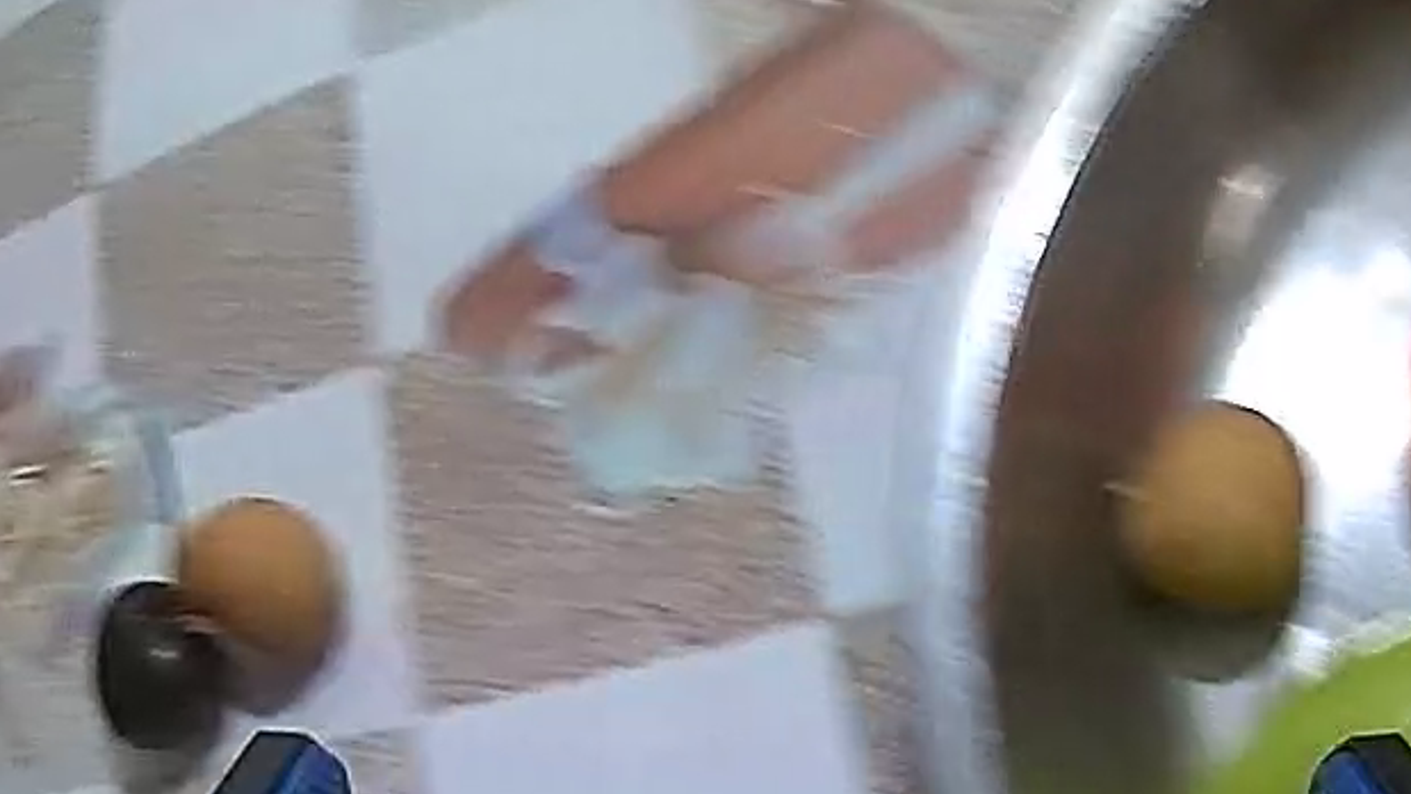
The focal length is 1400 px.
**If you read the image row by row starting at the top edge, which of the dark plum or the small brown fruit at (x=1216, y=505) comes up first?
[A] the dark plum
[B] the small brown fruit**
[B]

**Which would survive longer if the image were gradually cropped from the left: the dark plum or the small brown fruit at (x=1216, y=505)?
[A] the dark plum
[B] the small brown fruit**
[B]

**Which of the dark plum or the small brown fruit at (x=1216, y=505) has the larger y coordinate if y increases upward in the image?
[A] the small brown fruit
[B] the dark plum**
[A]

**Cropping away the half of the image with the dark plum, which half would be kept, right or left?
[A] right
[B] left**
[A]

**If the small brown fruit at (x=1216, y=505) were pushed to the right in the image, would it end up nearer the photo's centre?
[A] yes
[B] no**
[B]

